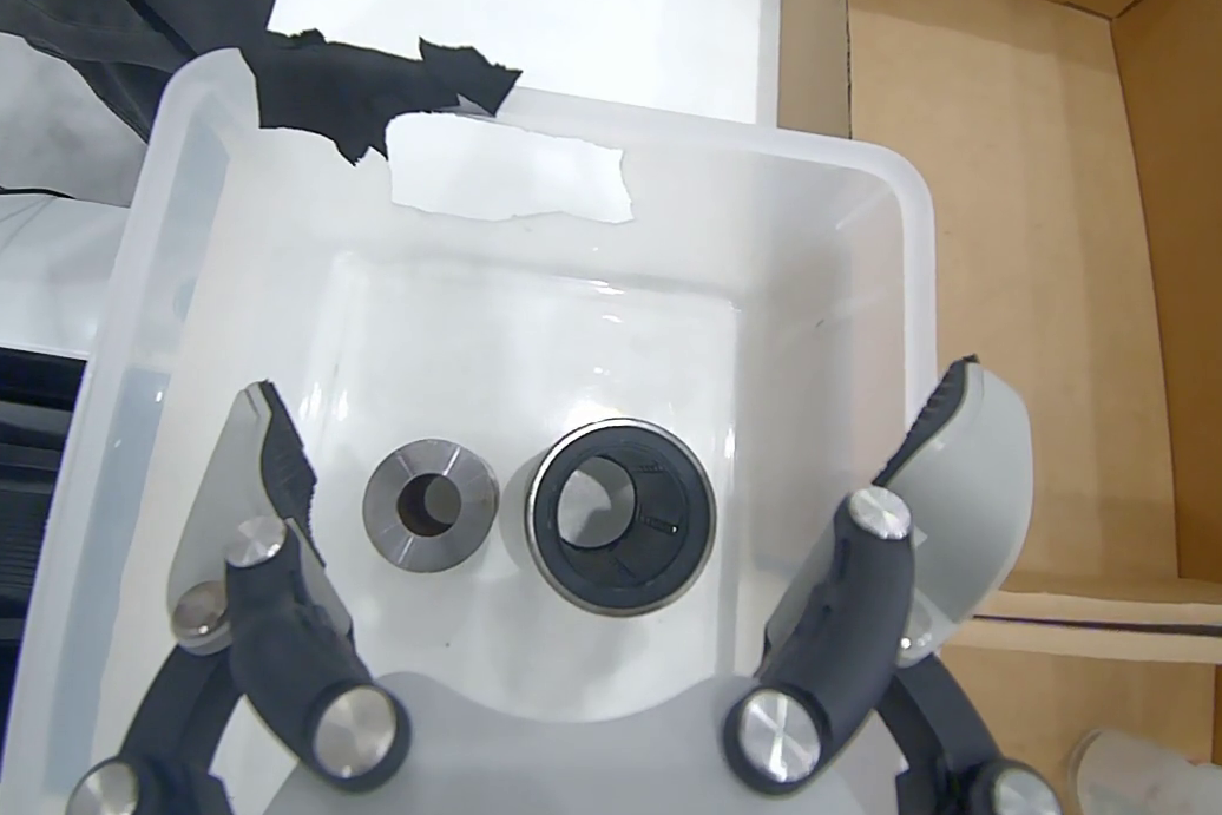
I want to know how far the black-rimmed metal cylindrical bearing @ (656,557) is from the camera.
15.9 centimetres.
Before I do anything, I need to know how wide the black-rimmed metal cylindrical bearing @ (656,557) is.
5.1 centimetres.
